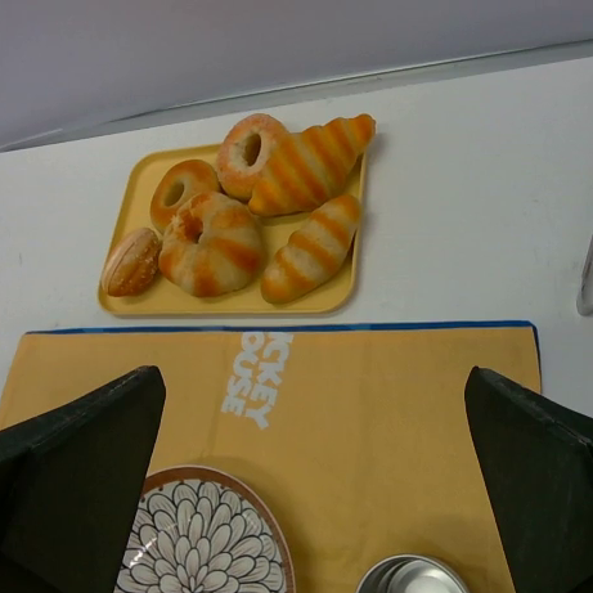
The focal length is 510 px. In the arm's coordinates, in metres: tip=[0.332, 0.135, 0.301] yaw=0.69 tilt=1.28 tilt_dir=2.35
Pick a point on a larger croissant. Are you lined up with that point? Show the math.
Larger croissant: at (302, 162)
Going straight down, the gripper lands at: (429, 473)
Offset right in the picture ≈ -0.089 m
Offset up in the picture ≈ 0.288 m
Picture right, in the arm's axes = (cos(yaw), sin(yaw)) = (cos(0.69), sin(0.69)) = (0.771, 0.637)
Picture up, in the arm's axes = (-sin(yaw), cos(yaw)) = (-0.637, 0.771)
Move = offset right · picture right + offset up · picture up = -0.089 · (0.771, 0.637) + 0.288 · (-0.637, 0.771) = (-0.252, 0.165) m
New position = tip + move = (0.332, 0.135) + (-0.252, 0.165) = (0.080, 0.300) m
Distance to move = √((-0.252)² + 0.165²) = 0.301 m
Lined up (within 0.02 m)? 0.301 ≥ 0.02, so no
